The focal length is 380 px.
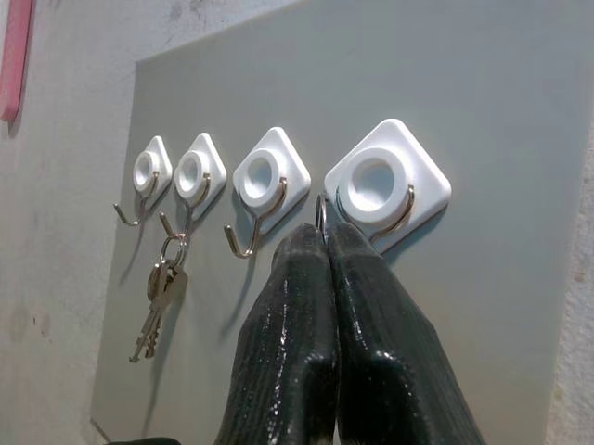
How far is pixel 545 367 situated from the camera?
0.104m

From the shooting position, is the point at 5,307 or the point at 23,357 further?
the point at 5,307

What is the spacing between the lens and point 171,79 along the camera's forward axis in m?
0.259

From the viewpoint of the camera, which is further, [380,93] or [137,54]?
[137,54]

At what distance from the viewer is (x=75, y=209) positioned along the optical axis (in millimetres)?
376

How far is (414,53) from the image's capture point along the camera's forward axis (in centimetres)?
13.6

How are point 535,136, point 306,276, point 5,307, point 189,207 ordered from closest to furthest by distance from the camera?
point 306,276 < point 535,136 < point 189,207 < point 5,307

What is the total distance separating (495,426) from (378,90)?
4.66 inches

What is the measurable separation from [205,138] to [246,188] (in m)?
0.052

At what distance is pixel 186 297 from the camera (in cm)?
22.1

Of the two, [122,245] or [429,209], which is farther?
[122,245]

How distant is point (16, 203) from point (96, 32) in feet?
1.050

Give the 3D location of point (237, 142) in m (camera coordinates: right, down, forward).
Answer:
(-0.033, -0.041, 0.200)

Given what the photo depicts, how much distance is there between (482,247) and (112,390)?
0.283m

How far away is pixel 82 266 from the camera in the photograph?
0.350 metres

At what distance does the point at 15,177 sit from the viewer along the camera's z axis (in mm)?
566

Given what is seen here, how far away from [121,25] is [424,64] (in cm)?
30.6

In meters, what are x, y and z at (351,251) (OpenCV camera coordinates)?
(0.011, 0.007, 0.079)

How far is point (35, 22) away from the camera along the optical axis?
547mm

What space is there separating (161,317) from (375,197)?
0.167m

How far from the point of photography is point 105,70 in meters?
0.350

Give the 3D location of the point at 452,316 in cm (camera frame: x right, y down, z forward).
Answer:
(4.9, 3.1, 11.9)

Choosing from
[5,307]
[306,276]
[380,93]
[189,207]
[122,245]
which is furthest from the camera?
[5,307]
